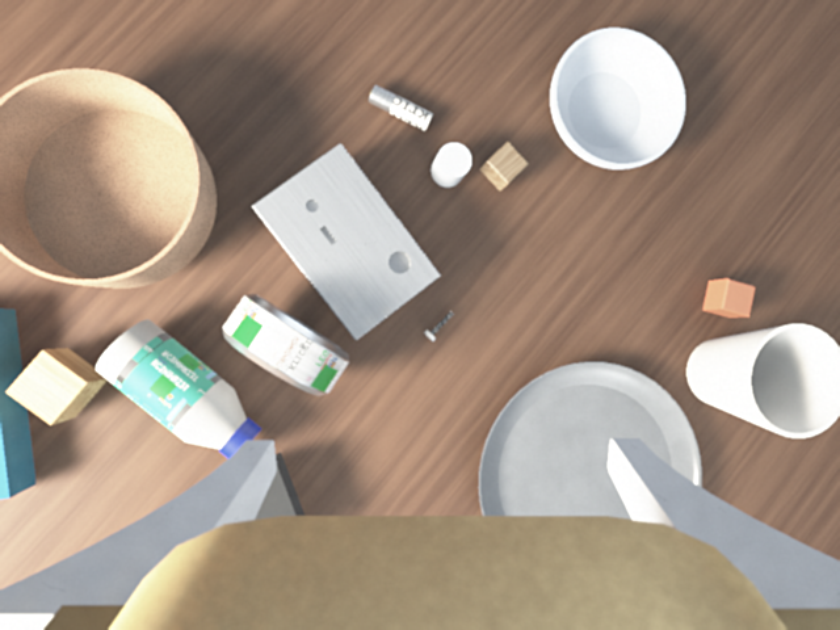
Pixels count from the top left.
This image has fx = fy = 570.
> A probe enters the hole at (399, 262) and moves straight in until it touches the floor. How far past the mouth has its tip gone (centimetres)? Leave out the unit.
0.9
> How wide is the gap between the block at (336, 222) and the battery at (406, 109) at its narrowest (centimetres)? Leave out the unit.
5.1
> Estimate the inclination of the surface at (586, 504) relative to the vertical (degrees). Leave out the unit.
90
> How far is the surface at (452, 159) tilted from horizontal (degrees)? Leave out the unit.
0
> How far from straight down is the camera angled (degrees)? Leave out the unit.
8
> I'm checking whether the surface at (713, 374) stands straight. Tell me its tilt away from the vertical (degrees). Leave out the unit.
8
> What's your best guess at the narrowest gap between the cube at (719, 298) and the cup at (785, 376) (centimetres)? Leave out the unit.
1.7
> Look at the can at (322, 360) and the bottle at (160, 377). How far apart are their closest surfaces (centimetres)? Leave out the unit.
2.9
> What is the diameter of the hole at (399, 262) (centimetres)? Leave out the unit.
1.6
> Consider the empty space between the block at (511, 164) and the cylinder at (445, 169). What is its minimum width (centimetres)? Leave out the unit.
1.4
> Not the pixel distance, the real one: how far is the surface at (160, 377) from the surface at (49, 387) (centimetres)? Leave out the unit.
7.6
